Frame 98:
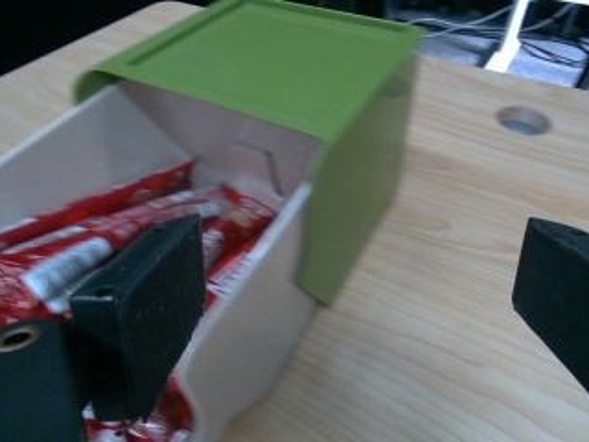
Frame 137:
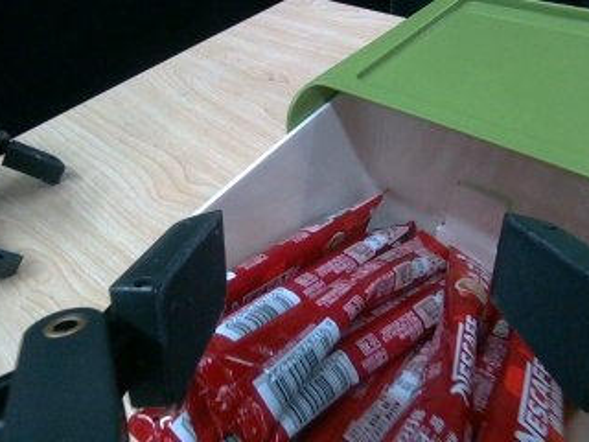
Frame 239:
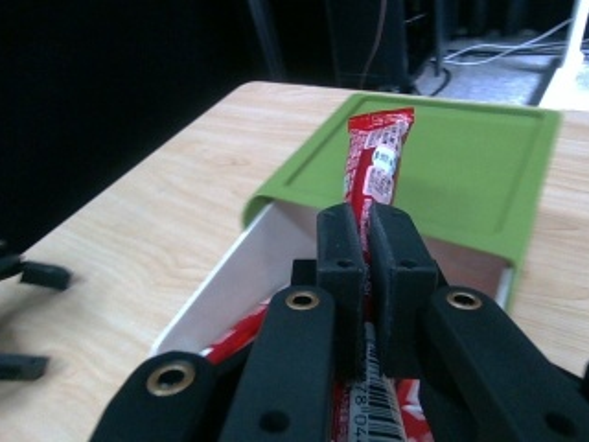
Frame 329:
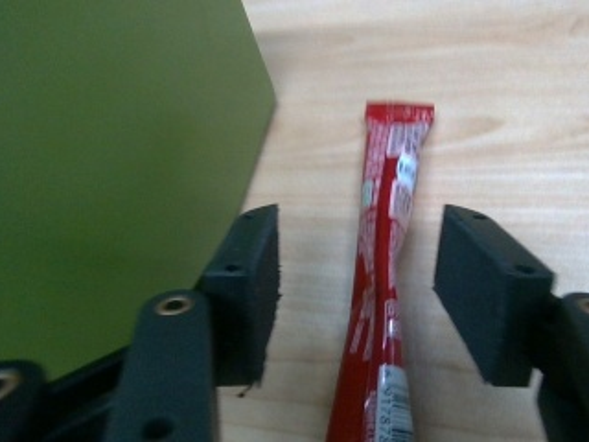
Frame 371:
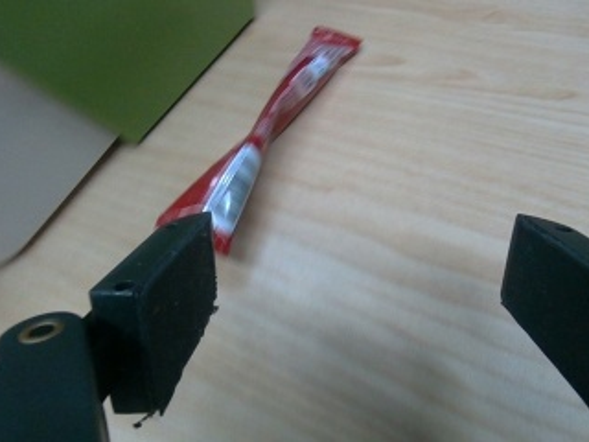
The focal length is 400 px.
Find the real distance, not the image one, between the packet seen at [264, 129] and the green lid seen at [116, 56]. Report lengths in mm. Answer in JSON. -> {"estimate_mm": 67}
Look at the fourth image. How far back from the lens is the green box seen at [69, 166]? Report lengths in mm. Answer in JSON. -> {"estimate_mm": 85}
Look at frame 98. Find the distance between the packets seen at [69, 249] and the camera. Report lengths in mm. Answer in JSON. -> {"estimate_mm": 171}
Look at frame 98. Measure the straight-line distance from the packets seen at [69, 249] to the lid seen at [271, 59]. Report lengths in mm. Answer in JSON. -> {"estimate_mm": 134}
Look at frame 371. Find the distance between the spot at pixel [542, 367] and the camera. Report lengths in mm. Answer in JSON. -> {"estimate_mm": 115}
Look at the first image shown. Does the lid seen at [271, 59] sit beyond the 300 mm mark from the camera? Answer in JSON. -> {"estimate": false}
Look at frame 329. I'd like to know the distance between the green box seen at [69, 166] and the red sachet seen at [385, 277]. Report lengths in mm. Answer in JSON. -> {"estimate_mm": 72}
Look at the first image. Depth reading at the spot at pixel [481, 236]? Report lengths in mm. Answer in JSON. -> {"estimate_mm": 279}
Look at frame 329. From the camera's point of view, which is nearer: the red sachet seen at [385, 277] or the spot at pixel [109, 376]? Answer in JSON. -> {"estimate": "spot at pixel [109, 376]"}
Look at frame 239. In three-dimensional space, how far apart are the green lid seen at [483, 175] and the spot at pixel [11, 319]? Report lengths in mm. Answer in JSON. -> {"estimate_mm": 428}
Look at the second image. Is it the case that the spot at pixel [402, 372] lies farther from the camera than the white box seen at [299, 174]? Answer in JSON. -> {"estimate": false}
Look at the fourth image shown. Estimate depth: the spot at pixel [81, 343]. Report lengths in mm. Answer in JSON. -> {"estimate_mm": 92}
